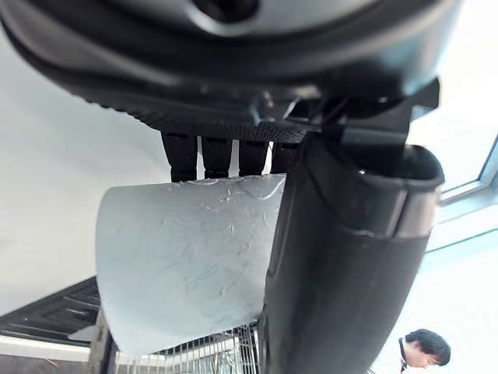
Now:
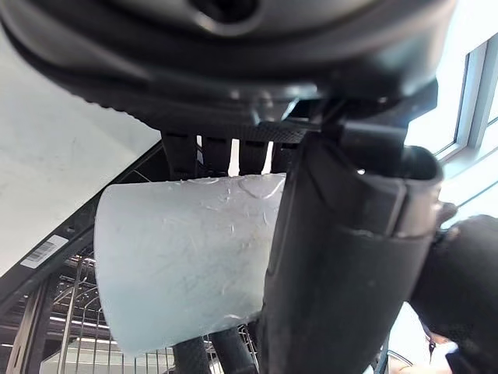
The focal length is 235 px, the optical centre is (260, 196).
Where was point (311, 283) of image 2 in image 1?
on the gripper
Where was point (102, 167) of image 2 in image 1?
hidden
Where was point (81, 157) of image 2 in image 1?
hidden
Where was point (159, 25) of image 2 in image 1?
on the gripper
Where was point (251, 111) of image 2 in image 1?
on the gripper
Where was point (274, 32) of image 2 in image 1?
on the gripper
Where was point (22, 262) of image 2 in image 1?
hidden
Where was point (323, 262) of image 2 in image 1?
on the gripper
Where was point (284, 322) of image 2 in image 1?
on the gripper
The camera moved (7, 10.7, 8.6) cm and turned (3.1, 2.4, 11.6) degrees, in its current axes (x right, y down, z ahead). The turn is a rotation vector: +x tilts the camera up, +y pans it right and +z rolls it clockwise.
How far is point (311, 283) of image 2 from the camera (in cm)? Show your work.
In image 1: it moves with the camera, so can't triangulate
Depth by eye ≈ 5.3 cm
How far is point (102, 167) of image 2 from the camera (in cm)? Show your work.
In image 1: hidden, so can't triangulate
Depth by eye ≈ 22.5 cm
